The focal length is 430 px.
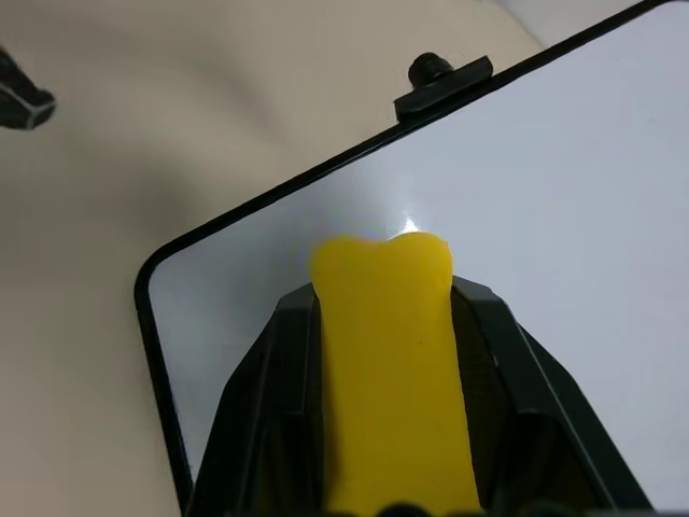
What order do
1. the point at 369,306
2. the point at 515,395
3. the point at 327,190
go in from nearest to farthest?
the point at 515,395
the point at 369,306
the point at 327,190

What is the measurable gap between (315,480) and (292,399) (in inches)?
0.65

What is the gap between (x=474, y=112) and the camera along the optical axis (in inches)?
4.89

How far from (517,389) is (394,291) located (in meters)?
0.034

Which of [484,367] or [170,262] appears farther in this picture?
[170,262]

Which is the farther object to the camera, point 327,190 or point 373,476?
point 327,190

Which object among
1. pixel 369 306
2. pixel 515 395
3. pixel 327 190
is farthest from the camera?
pixel 327 190

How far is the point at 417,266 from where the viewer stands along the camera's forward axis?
0.093 m

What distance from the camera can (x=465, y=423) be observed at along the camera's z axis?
0.080 m

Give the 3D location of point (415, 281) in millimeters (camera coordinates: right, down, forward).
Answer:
(16, 5, 92)

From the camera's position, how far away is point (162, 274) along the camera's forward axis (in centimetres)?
12.2

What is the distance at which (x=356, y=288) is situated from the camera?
0.300 ft

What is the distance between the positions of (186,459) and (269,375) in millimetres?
56

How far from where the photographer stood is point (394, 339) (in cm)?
8.7

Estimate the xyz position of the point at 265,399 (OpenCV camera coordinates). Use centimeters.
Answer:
(-1.1, 2.2, 6.5)

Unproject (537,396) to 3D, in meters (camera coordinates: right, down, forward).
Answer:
(0.030, 0.021, 0.063)

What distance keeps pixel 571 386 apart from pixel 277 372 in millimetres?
46

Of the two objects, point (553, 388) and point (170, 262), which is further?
point (170, 262)

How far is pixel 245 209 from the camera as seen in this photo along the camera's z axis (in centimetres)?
12.4

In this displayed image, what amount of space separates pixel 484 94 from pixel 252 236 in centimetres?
8.0

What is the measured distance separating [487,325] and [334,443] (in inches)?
1.42

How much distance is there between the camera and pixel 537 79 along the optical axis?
0.124 metres

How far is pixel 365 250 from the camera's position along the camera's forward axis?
0.096 metres
